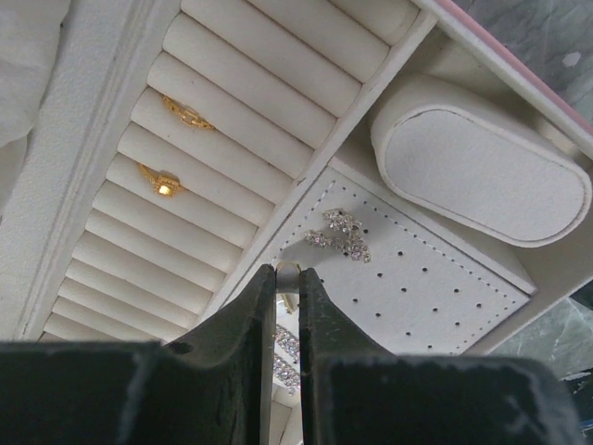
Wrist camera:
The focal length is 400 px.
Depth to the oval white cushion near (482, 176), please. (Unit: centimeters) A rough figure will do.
I'd estimate 12 cm.
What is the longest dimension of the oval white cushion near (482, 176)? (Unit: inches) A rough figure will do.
Best guess, 3 in.
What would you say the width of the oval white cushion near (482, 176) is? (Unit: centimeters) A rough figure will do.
My estimate is 4 cm.
